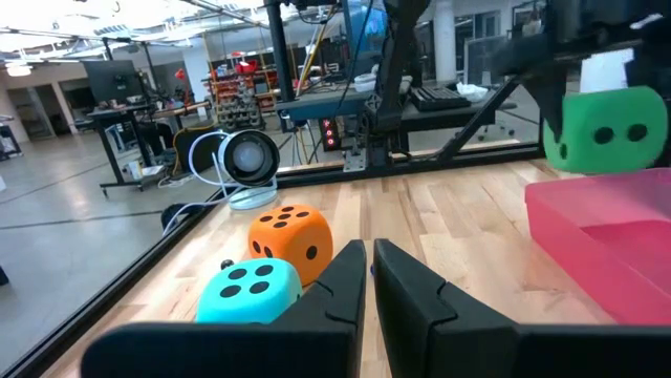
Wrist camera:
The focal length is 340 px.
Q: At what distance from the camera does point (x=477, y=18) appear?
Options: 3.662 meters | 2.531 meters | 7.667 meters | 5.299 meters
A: 3.662 meters
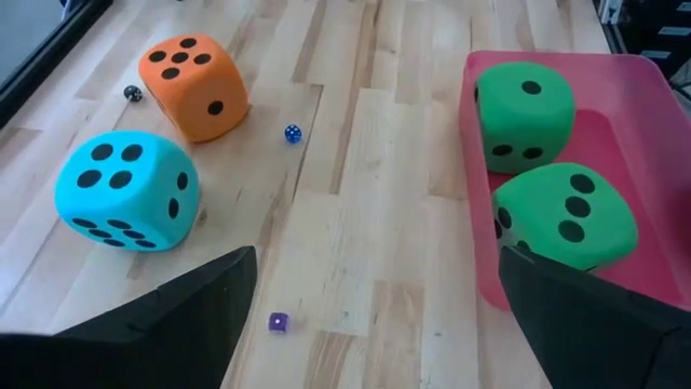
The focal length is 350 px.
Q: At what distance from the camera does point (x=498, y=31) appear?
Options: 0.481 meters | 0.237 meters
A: 0.481 meters
